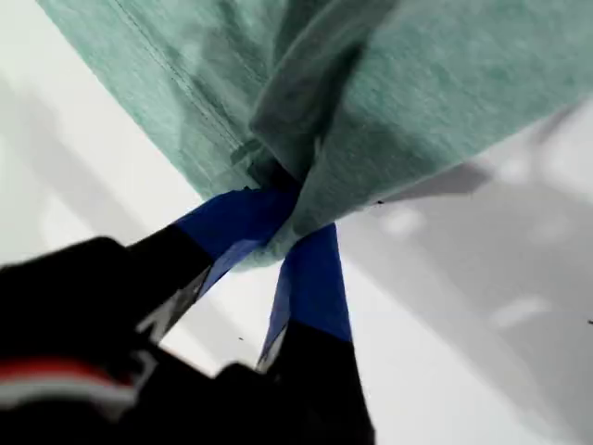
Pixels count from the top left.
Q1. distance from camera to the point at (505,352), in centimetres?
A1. 15cm

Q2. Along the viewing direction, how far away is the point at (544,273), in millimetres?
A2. 126mm

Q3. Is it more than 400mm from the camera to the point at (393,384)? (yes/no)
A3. no

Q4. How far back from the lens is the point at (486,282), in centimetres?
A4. 14cm

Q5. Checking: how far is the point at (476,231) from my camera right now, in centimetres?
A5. 13cm

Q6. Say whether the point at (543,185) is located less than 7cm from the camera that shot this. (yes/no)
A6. no

